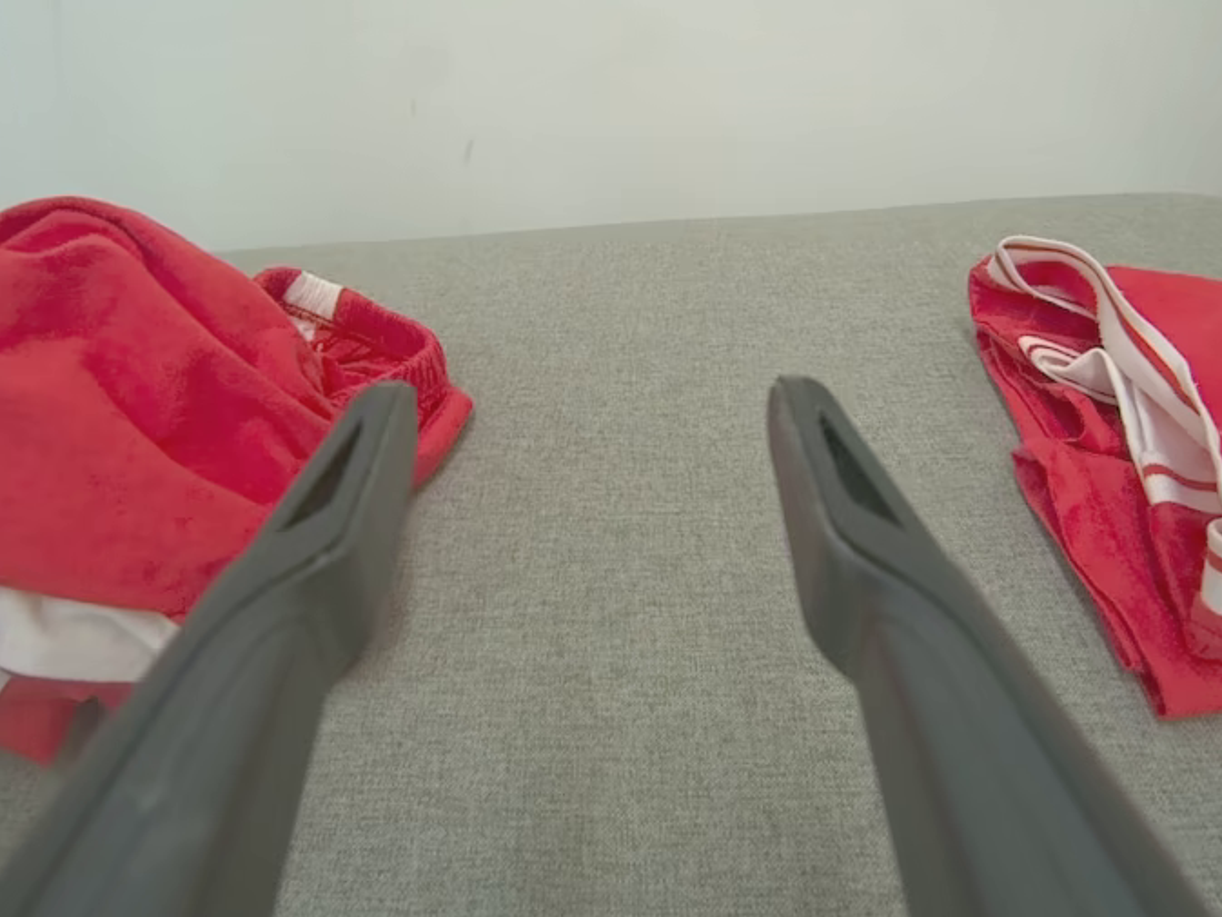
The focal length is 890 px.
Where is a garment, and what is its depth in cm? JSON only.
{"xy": [60, 423], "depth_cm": 19.1}
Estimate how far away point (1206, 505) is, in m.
0.233
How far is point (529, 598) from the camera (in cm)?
25.1
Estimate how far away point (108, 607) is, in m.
0.190
